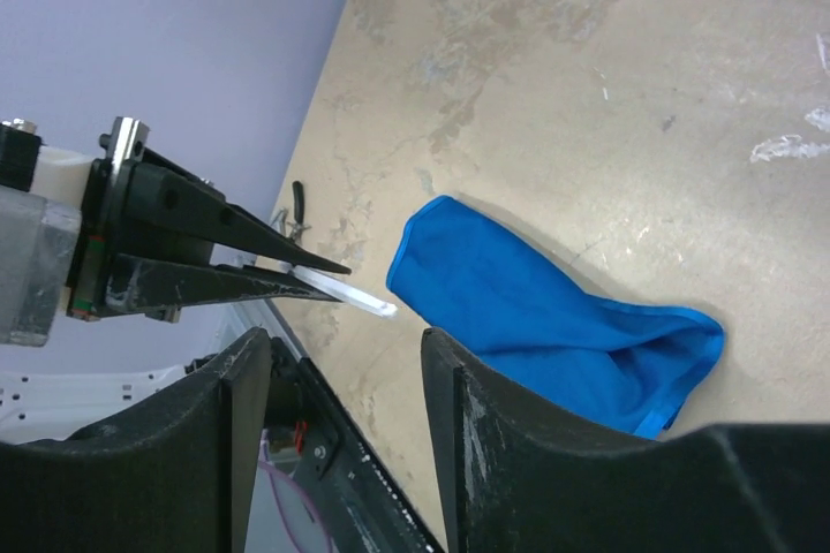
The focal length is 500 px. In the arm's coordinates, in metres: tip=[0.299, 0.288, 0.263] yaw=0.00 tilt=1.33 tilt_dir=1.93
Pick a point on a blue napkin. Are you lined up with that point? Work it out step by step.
Blue napkin: pixel (608, 356)
Spot straight below the gripper: (678, 366)
Error right in the image ≈ -0.033 m
Error up in the image ≈ 0.008 m
Image right, in the arm's axes = (cos(yaw), sin(yaw)) = (cos(0.00), sin(0.00)) = (1.000, 0.000)
Image up, in the arm's axes = (-sin(yaw), cos(yaw)) = (0.000, 1.000)
Move = error right · image right + error up · image up = -0.033 · (1.000, 0.000) + 0.008 · (0.000, 1.000) = (-0.033, 0.008) m
Target = tip + move = (0.299, 0.288) + (-0.033, 0.008) = (0.266, 0.296) m
Distance to move = √((-0.033)² + 0.008²) = 0.034 m
Lined up (within 0.02 m)? 0.034 ≥ 0.02, so no
